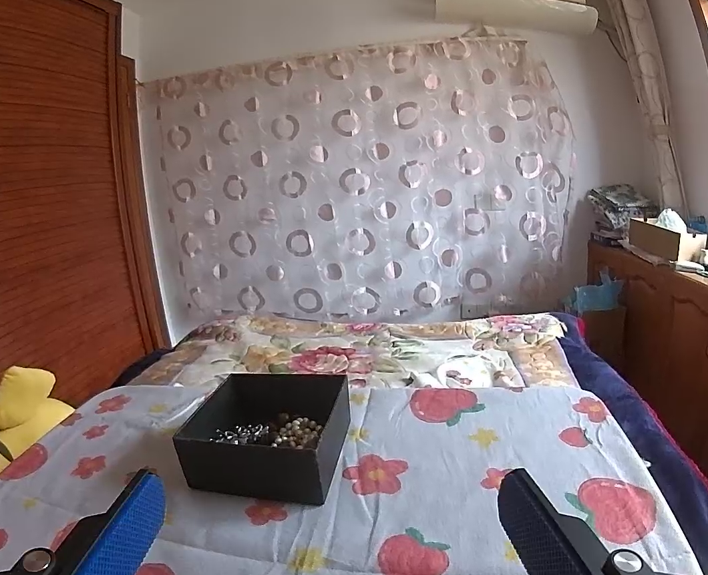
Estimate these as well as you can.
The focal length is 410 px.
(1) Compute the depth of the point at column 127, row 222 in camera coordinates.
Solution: Looks like 1.29 m.
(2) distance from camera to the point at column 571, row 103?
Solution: It's about 1.88 m away.
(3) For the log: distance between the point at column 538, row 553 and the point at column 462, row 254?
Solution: Roughly 2.16 m.
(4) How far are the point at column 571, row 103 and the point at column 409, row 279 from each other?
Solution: It's about 1.39 m.
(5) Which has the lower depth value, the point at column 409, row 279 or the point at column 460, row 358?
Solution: The point at column 460, row 358, it seems.
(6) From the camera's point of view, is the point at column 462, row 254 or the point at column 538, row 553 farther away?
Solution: I think the point at column 462, row 254.
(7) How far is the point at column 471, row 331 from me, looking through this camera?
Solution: 1.39 m from the camera.
